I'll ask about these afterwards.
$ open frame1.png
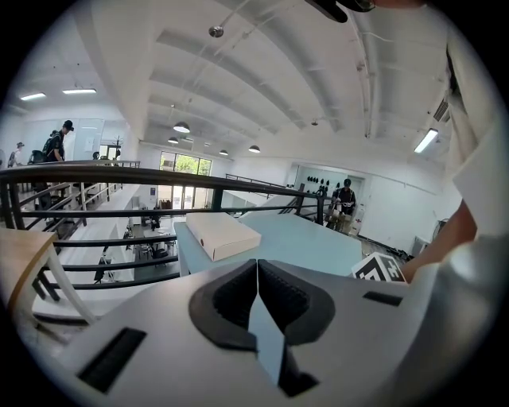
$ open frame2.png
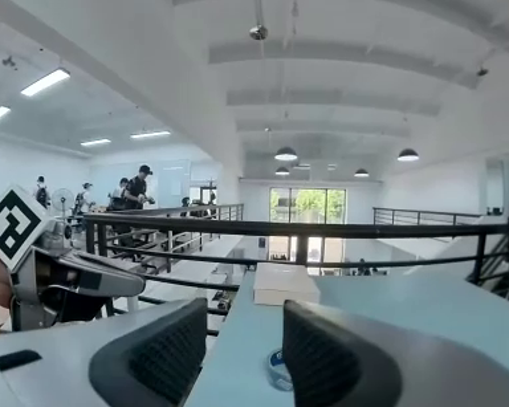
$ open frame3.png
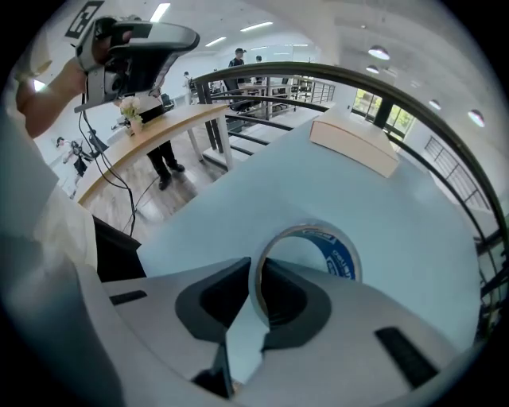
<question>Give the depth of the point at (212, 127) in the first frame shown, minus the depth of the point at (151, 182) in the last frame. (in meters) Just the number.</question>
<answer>4.03</answer>
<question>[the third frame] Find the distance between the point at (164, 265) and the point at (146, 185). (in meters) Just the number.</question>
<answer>1.94</answer>
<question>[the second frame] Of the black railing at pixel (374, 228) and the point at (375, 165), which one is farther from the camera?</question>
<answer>point at (375, 165)</answer>
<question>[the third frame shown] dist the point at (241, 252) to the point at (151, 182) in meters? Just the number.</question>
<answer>1.97</answer>
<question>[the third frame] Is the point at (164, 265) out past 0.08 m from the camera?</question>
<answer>Yes</answer>
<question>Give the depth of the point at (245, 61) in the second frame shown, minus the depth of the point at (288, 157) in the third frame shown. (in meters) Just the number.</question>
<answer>3.05</answer>
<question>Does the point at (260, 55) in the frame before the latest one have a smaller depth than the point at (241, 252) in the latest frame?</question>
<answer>No</answer>
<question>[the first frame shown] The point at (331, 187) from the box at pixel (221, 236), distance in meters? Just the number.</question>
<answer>5.90</answer>
